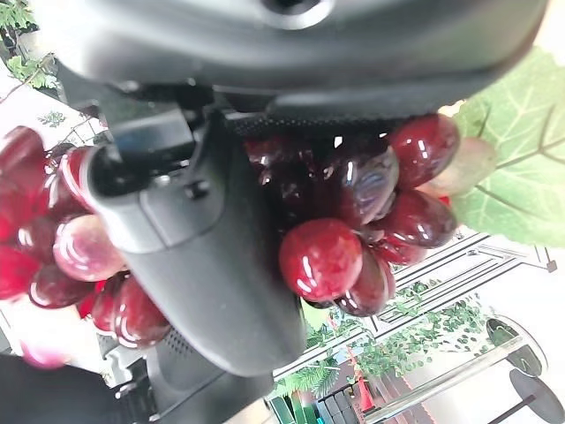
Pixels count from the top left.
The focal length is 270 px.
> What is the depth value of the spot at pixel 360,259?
7.3 cm
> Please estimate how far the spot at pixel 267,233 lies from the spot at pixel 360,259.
2.7 cm
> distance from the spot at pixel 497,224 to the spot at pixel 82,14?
14.3 cm
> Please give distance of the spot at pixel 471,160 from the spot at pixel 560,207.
3.8 cm
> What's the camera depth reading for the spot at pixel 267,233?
7.3 cm
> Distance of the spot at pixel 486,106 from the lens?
10.3 cm
